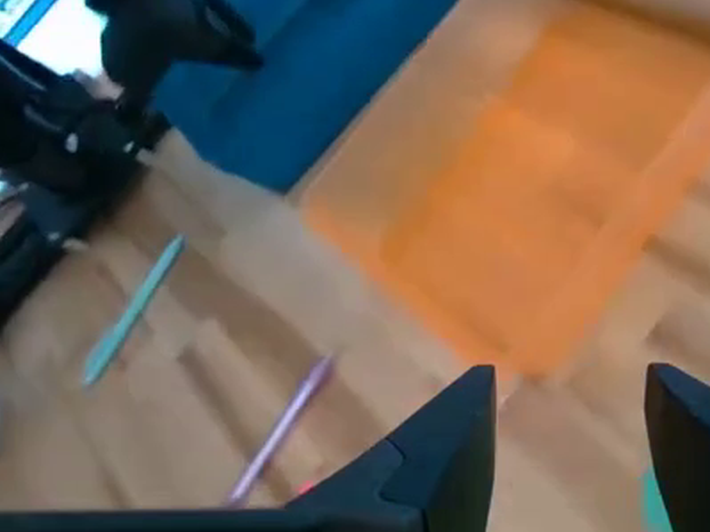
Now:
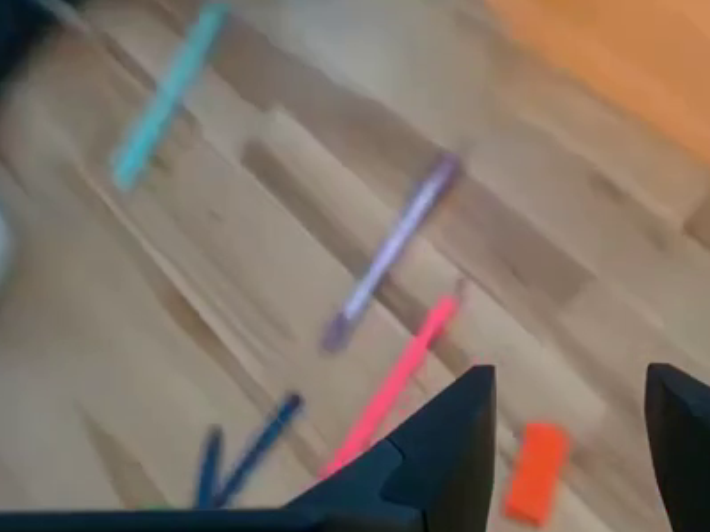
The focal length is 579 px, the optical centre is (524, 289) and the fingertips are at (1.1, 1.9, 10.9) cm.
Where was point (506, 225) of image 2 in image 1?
[360, 415]
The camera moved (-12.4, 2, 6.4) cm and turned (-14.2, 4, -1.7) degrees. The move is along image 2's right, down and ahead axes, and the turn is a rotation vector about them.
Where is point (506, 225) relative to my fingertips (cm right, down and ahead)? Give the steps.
In image 1: (360, 415)
Lens distortion: small
Without the rotation = (360, 415) rotated by (14.2, -4, 1.7) degrees = (318, 265)
Shift in x = 318 − 506 = -188 px
Pixels from centre = 318 − 524 = -206 px
Depth = (focal length × move right − pixels from centre × move ahead) / shift = (579 × (-12.4) − (-206) × 6.4) / (-188) = (-7179.6 − (-1318.4)) / (-188) = -5861.2 / (-188) = 31.2 cm
Right of the camera = (x − centre x) × depth / focal length = (506 − 524) × 31.2 / 579 = -1.0 cm
Down from the camera = (y − centre y) × depth / focal length = (225 − 289) × 31.2 / 579 = -3.4 cm
From the fingertips = (right, down, depth) − fingertips = (-1.0, -3.4, 31.2) − (1.1, 1.9, 10.9) = (-2.1, -5.3, 20.3) cm
Between the fingers? no
